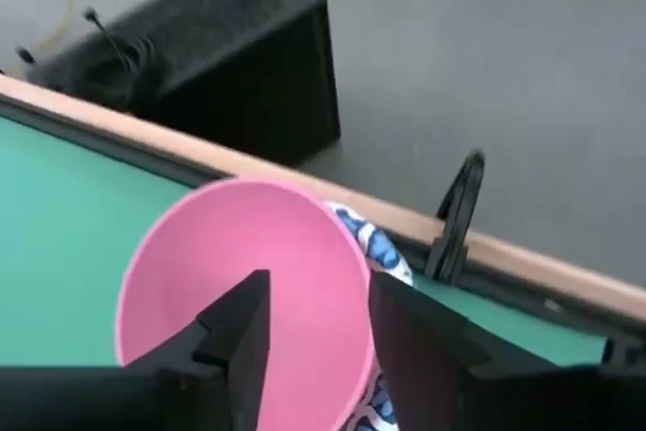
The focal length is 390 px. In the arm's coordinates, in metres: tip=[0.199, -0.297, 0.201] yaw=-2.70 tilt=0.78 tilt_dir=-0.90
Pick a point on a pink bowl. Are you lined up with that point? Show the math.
Pink bowl: at (203, 280)
Where the gripper would land, going straight down: (353, 349)
Offset right in the picture ~ -0.095 m
Offset up in the picture ~ 0.040 m
Picture right, in the arm's axes = (cos(yaw), sin(yaw)) = (cos(-2.70), sin(-2.70)) = (-0.904, -0.427)
Picture up, in the arm's axes = (-sin(yaw), cos(yaw)) = (0.427, -0.904)
Move = offset right * picture right + offset up * picture up = -0.095 * (-0.904, -0.427) + 0.040 * (0.427, -0.904) = (0.103, 0.004) m
New position = tip + move = (0.199, -0.297) + (0.103, 0.004) = (0.302, -0.293) m
Distance to move = sqrt(0.103**2 + 0.004**2) = 0.103 m
Lined up (within 0.02 m)? 0.103 >= 0.02, so no
